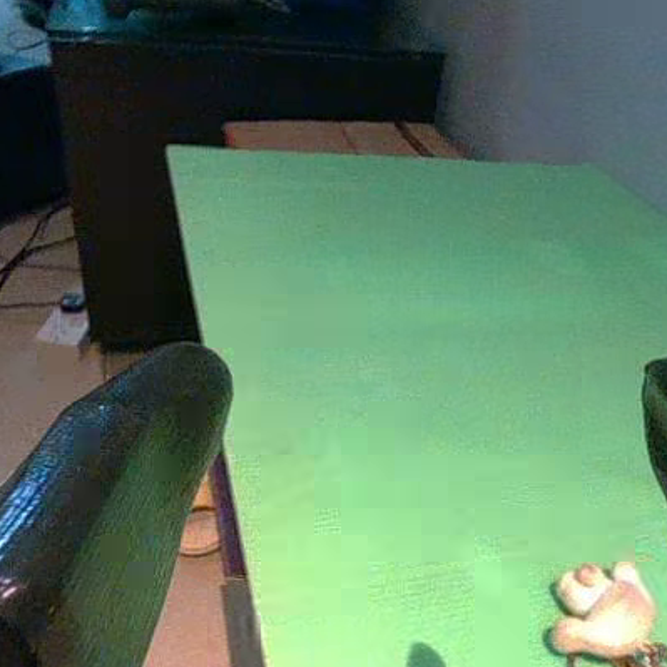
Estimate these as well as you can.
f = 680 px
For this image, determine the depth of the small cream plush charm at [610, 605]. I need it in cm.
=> 27.7 cm
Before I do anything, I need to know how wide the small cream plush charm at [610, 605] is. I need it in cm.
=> 3.7 cm
